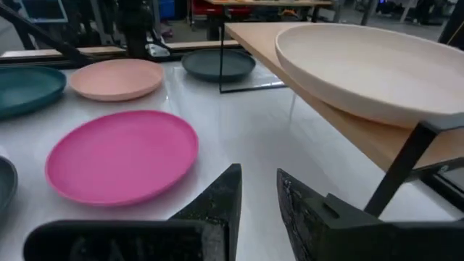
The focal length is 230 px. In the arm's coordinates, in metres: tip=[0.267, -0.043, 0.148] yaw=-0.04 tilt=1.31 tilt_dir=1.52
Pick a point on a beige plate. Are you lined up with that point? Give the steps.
Beige plate: pixel (370, 61)
Spot straight below the gripper: below the picture
Gap right in the picture ≈ 0.157 m
Gap up in the picture ≈ 0.199 m
Picture right, in the arm's axes = (cos(yaw), sin(yaw)) = (cos(-0.04), sin(-0.04)) = (0.999, -0.040)
Picture up, in the arm's axes = (-sin(yaw), cos(yaw)) = (0.040, 0.999)
Move = gap right * picture right + gap up * picture up = 0.157 * (0.999, -0.040) + 0.199 * (0.040, 0.999) = (0.165, 0.193) m
Goal = tip + move = (0.267, -0.043) + (0.165, 0.193) = (0.432, 0.150) m
Length of the move = sqrt(0.165^2 + 0.193^2) = 0.254 m
Lined up (within 0.02 m)? 0.254 >= 0.02, so no
